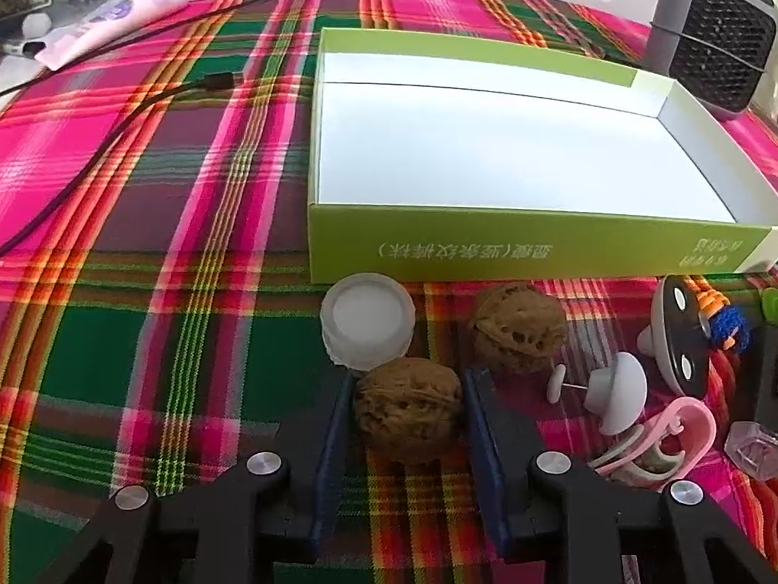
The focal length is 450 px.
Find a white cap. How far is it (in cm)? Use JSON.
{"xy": [369, 321], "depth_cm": 12.5}
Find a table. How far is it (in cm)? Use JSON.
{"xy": [118, 352], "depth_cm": 12.3}
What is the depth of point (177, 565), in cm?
6.2
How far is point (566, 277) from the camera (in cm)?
16.4
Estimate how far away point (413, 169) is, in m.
0.196
